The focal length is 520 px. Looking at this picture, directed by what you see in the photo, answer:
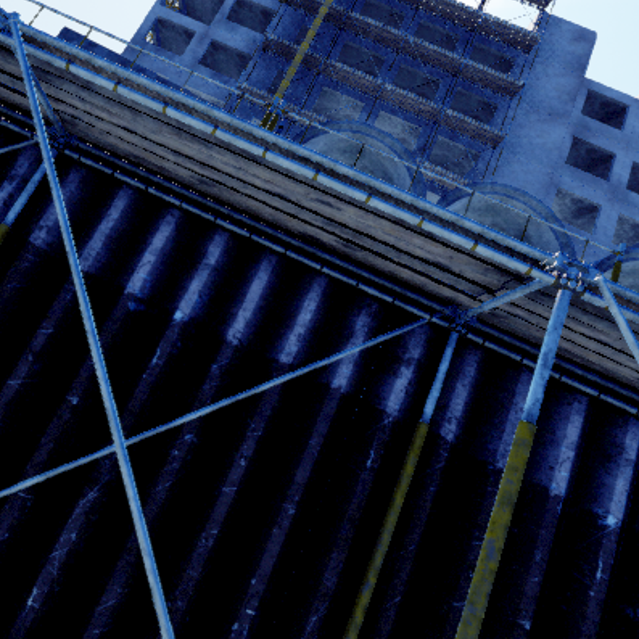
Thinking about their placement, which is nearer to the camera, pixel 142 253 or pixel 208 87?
pixel 142 253

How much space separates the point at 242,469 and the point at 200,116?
278cm

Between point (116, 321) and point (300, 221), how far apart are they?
1813 mm

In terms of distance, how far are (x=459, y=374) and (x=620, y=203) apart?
3527cm

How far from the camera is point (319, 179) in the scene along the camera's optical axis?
3162mm

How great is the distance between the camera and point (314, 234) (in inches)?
171

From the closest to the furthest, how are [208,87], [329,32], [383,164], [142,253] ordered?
[142,253] < [383,164] < [208,87] < [329,32]

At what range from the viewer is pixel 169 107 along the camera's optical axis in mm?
3050

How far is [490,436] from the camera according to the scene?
15.9 feet

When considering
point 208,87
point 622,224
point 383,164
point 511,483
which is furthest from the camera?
point 622,224

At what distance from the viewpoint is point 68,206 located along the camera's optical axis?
175 inches

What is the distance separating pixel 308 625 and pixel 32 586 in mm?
2119

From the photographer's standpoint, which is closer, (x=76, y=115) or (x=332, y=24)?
(x=76, y=115)

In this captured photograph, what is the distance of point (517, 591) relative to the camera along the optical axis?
4.61m

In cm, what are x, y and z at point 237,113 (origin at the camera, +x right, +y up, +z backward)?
(-523, 1304, -3087)

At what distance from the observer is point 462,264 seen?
3948mm

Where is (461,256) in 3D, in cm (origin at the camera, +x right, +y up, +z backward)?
(98, 47, -384)

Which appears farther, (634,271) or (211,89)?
(211,89)

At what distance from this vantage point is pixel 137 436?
4.12m

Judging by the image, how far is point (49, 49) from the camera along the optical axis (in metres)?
3.15

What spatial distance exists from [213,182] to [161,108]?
113 cm

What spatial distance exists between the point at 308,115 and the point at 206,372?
1134 inches

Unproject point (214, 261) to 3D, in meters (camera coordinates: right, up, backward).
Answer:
(-0.97, 0.54, -4.59)
